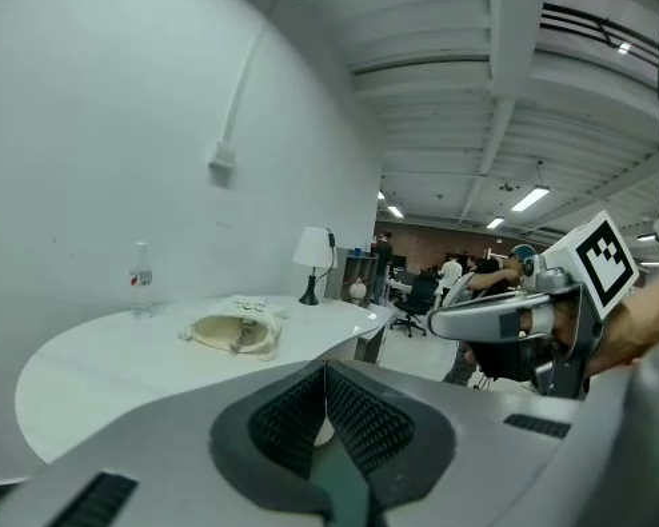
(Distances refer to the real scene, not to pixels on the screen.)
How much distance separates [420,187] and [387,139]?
1830 millimetres

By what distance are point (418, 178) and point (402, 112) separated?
1.878 meters

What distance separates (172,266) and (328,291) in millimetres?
1109

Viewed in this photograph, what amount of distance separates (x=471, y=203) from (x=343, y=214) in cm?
356.0

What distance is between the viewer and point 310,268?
53.76 inches

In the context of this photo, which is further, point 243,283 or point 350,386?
point 243,283

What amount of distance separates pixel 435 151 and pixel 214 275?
3.051m

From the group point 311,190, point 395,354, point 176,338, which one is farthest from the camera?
point 395,354

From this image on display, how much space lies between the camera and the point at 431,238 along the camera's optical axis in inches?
186.89

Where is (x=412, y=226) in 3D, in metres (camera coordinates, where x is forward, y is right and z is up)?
(4.857, 2.112, 0.948)

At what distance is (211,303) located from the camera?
712 mm

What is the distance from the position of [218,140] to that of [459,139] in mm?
2683

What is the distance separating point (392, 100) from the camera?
1700mm

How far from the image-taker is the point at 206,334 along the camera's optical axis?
46.4 cm

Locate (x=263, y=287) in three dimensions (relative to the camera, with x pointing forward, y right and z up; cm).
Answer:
(102.1, -34.7, -12.7)

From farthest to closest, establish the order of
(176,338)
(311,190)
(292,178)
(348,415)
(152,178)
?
(311,190)
(292,178)
(152,178)
(176,338)
(348,415)

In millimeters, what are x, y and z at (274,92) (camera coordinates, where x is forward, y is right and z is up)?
(805, -270, 853)

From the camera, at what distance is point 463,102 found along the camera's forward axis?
140.4 cm

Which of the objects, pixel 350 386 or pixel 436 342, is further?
pixel 436 342

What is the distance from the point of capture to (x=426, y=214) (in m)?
4.482

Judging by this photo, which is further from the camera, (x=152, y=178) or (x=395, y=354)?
(x=395, y=354)

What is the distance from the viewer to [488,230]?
4.399m

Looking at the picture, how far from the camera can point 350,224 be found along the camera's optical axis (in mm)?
1786
